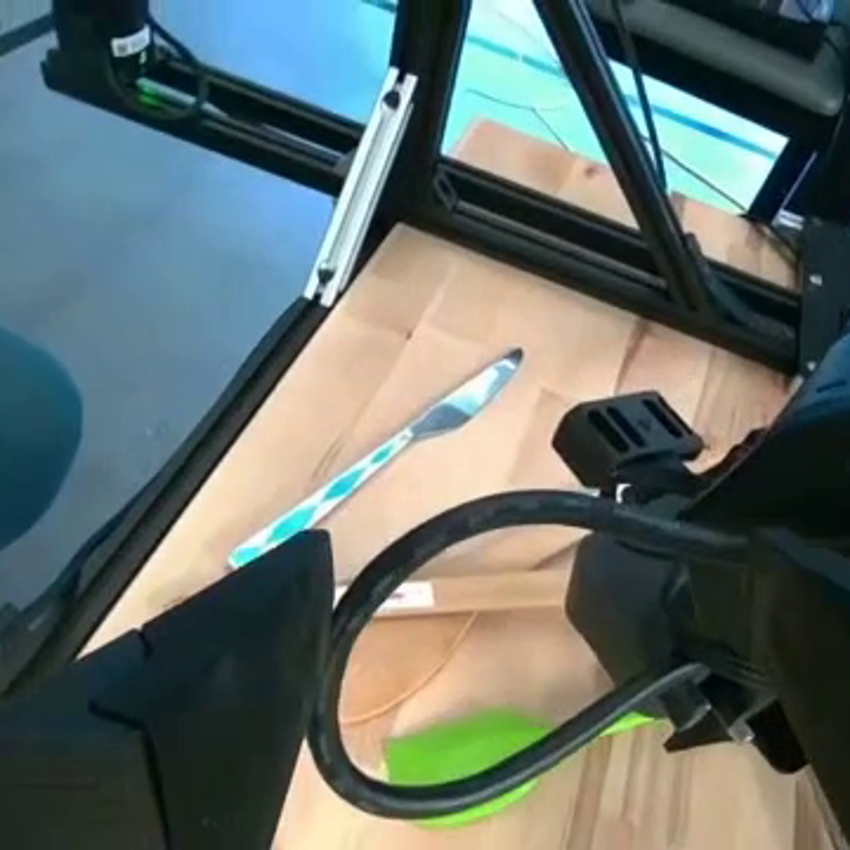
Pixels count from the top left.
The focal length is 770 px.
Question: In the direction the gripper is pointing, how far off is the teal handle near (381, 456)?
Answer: Approx. 29 centimetres.

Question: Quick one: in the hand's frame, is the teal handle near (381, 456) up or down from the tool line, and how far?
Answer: Down by 11 centimetres.

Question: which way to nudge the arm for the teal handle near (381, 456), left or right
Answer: Left.

